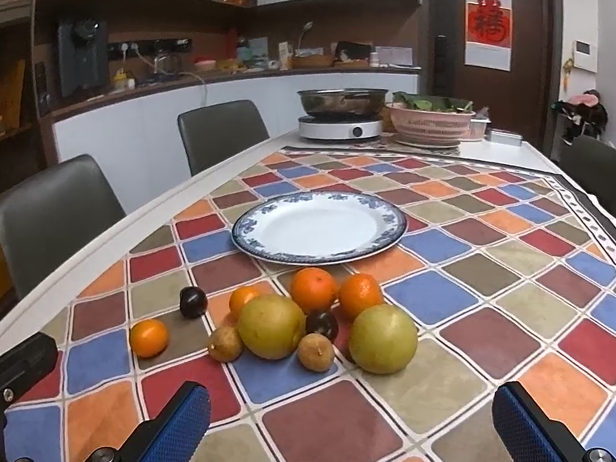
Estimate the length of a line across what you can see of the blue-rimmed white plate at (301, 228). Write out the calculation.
Actual size ≈ 21.5 cm
Opposite edges: (232, 227), (405, 227)
Apparent size = 405 - 232 = 173 px
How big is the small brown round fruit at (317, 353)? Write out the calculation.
Actual size ≈ 2.7 cm
Opposite edges: (299, 344), (333, 361)
Apparent size = √((333 - 299)² + (361 - 344)²) = 38 px
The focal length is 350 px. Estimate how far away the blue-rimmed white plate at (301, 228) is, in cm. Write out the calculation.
Distance from the camera = focal length × actual size / apparent size = 350 × 21.5 / 173 = 43.5 cm
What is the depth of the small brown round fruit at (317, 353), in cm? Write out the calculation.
Distance from the camera = focal length × actual size / apparent size = 350 × 2.7 / 38 = 24.9 cm
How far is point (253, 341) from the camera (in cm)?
23.2
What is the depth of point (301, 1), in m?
1.595
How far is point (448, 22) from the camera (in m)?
1.812
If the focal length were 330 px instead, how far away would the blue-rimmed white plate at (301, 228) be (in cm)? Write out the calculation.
Distance from the camera = focal length × actual size / apparent size = 330 × 21.5 / 173 = 41.0 cm
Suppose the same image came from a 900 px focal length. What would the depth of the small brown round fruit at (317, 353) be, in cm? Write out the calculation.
Distance from the camera = focal length × actual size / apparent size = 900 × 2.7 / 38 = 63.9 cm
